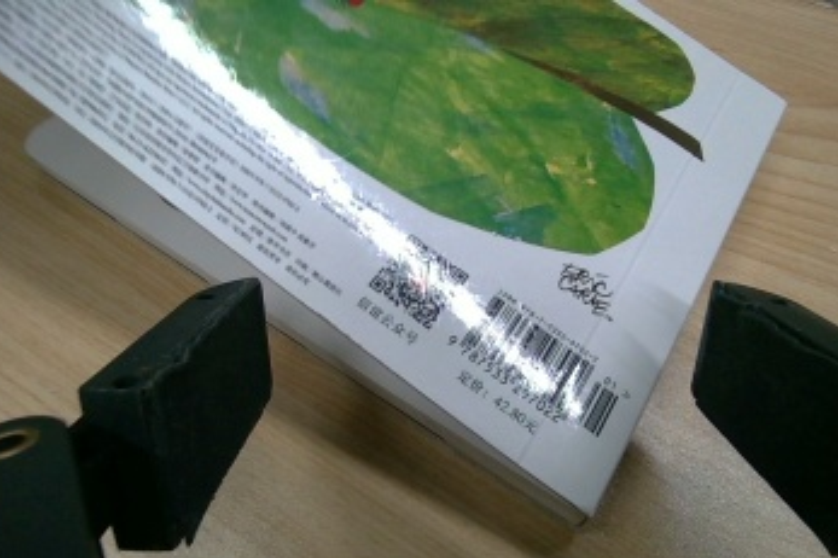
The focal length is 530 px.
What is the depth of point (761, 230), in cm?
14.1
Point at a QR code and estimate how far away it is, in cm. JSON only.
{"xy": [414, 279], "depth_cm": 10.7}
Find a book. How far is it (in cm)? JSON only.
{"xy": [467, 167], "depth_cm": 11.7}
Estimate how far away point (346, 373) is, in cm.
12.1
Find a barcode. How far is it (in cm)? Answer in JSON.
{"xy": [525, 353], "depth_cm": 10.5}
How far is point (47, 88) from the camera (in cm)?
10.4
